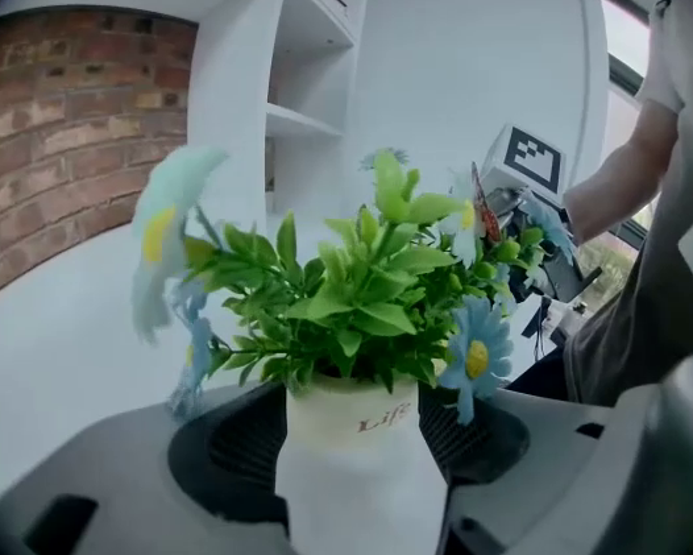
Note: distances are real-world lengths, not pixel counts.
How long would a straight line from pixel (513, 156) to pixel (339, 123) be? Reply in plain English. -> Roughly 46.4 cm.
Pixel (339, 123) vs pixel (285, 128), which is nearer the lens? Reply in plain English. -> pixel (285, 128)
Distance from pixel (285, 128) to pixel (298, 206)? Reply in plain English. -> About 24.5 cm.
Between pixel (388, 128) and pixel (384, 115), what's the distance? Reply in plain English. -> ~3.5 cm
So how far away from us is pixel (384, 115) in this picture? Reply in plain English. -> 39.5 cm or so.
